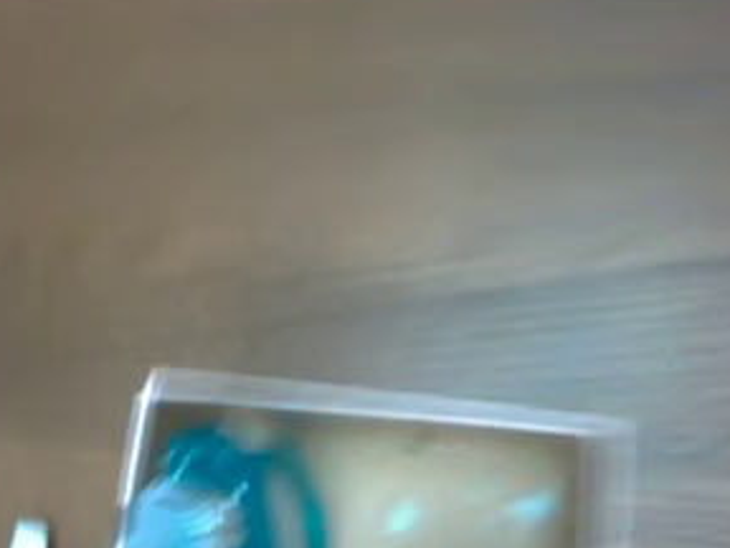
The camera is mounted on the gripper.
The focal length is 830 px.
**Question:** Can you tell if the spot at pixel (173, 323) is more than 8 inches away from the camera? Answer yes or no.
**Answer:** yes

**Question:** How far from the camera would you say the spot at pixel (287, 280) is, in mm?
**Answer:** Looks like 438 millimetres.

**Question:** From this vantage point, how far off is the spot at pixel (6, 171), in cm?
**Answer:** I'd estimate 47.9 centimetres.

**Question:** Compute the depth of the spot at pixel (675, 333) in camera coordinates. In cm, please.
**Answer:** Approximately 40.5 centimetres.

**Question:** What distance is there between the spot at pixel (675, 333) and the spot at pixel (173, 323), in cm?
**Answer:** About 25.6 centimetres.

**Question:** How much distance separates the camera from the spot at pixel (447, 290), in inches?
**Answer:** 16.7 inches from the camera.

